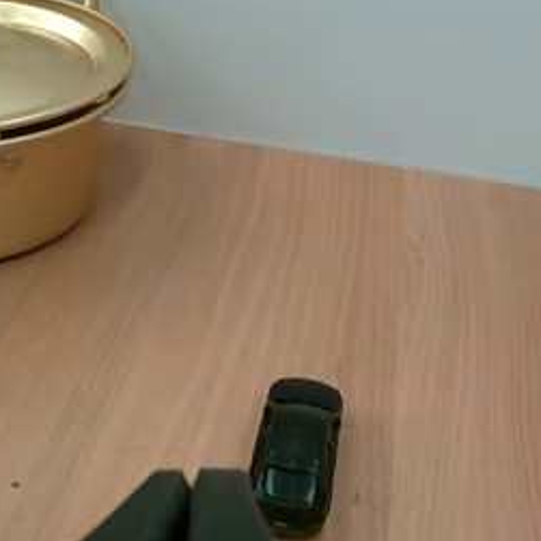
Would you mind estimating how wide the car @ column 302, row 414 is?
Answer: Probably around 2.7 centimeters.
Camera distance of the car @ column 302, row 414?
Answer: 28.6 centimeters from the camera.
